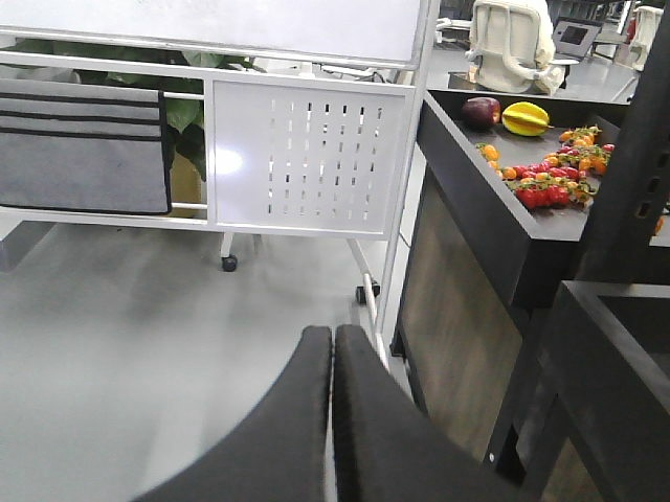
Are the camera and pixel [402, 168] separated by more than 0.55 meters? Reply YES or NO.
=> YES
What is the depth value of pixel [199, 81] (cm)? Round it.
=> 120 centimeters
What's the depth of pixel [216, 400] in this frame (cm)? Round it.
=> 132 centimeters
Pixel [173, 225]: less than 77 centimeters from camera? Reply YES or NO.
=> NO
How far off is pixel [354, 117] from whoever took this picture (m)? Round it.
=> 1.17 meters
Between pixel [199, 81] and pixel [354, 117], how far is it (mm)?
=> 369 millimeters
